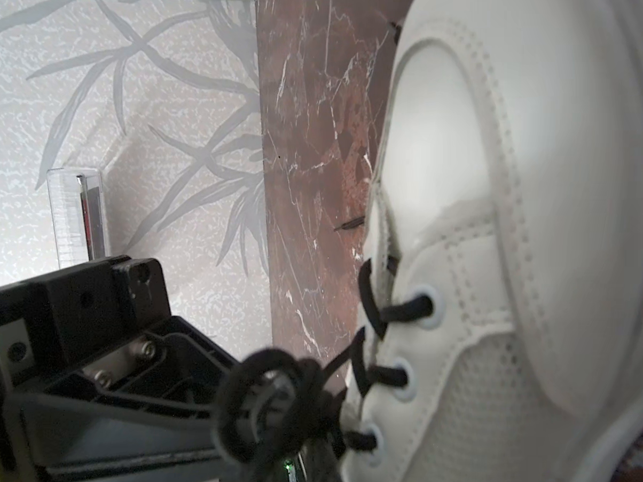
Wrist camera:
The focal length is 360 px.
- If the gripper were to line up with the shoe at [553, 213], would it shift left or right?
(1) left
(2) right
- 2
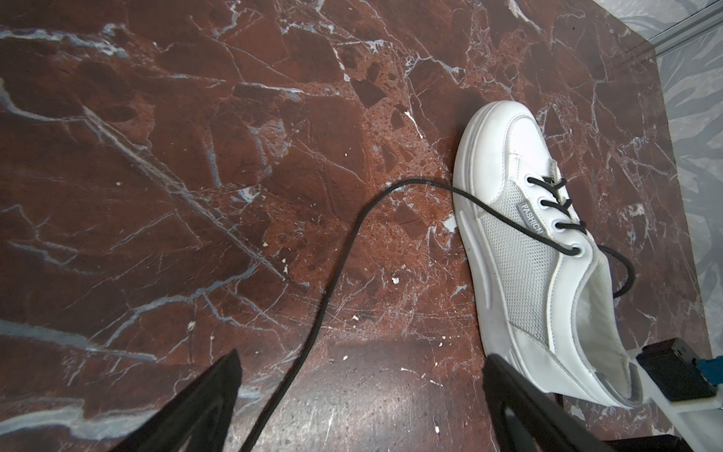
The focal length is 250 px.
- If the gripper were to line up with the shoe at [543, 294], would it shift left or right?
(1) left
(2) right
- 2
